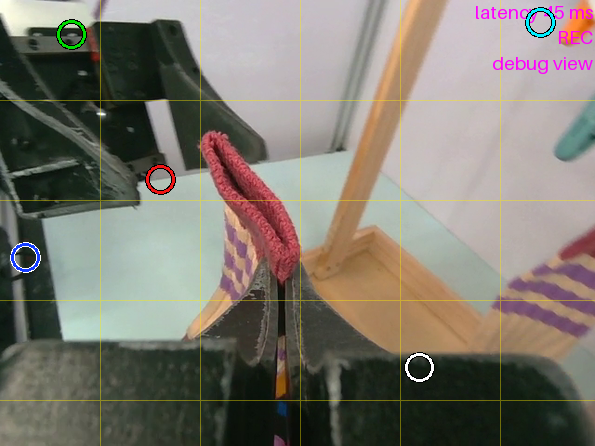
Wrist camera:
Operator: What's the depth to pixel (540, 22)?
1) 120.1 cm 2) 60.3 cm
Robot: 2
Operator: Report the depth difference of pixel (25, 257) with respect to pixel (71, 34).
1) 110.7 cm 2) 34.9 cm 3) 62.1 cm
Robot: 2
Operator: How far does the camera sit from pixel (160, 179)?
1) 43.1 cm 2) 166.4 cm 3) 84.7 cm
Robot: 3
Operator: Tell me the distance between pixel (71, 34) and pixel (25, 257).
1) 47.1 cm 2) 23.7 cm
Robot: 1
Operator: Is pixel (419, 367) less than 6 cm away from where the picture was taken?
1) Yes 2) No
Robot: 1
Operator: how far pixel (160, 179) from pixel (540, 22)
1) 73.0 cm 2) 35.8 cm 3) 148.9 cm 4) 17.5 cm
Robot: 1
